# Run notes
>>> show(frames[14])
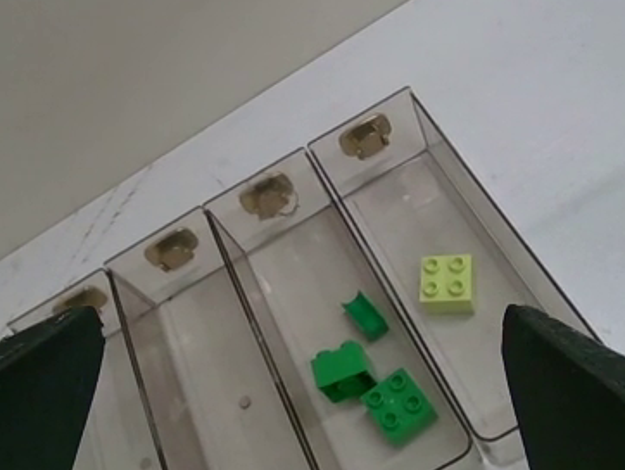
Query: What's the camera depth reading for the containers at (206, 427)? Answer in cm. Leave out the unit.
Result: 44.3
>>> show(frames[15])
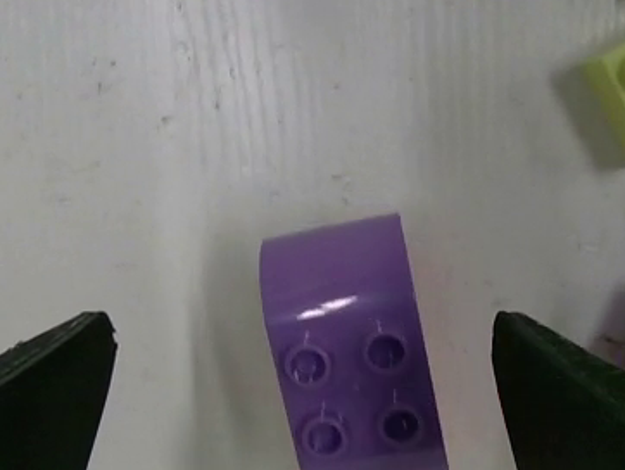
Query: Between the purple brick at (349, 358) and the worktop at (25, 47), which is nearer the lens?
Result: purple brick
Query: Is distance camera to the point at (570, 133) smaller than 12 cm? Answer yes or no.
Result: no
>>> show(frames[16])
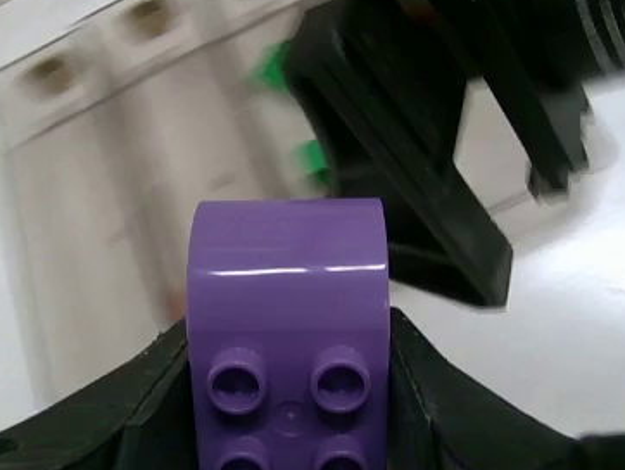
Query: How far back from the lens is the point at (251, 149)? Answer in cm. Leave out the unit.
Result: 44.2
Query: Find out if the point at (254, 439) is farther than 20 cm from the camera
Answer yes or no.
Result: no
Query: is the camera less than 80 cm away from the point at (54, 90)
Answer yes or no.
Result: yes
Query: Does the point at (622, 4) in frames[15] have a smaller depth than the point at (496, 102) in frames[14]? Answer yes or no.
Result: yes
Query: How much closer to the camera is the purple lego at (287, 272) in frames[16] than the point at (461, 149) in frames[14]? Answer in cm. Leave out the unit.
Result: 38.1
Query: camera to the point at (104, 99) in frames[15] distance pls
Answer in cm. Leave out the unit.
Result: 19.0
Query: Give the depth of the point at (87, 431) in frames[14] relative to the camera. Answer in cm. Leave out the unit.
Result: 47.4
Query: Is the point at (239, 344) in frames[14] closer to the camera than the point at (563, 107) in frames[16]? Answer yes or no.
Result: no
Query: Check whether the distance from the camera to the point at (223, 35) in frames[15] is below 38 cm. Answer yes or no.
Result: yes
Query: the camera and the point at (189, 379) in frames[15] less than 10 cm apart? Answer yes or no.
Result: no
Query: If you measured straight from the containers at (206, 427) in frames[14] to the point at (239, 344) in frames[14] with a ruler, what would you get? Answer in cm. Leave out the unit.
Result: 6.0
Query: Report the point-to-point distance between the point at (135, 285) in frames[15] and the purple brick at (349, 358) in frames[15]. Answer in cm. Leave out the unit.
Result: 8.7
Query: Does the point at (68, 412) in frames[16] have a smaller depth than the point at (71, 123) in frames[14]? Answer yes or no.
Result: yes
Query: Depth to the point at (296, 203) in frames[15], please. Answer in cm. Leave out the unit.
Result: 19.0
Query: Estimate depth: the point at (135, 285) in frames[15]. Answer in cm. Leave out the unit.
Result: 19.9
